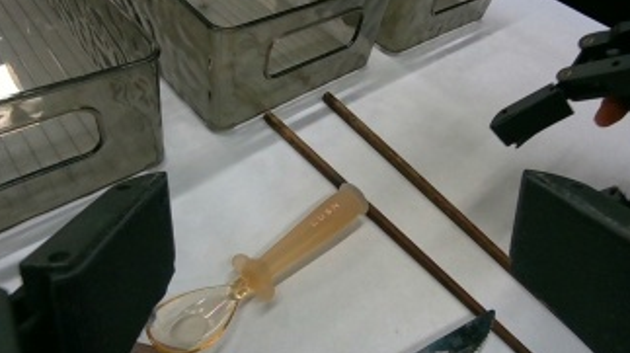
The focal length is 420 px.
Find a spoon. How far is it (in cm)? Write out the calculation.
Position in the image: (190, 318)
Endpoints: (155, 344), (367, 206)
Span in pixels = √((367 − 155)² + (344 − 206)²) = 253 px
True span ≈ 12.4 cm
Depth = focal length × true span ÷ span in pixels = 420 × 12.4 ÷ 253 = 20.6 cm
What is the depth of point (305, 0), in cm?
37.1
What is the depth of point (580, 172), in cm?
30.7
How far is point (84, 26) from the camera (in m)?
0.265
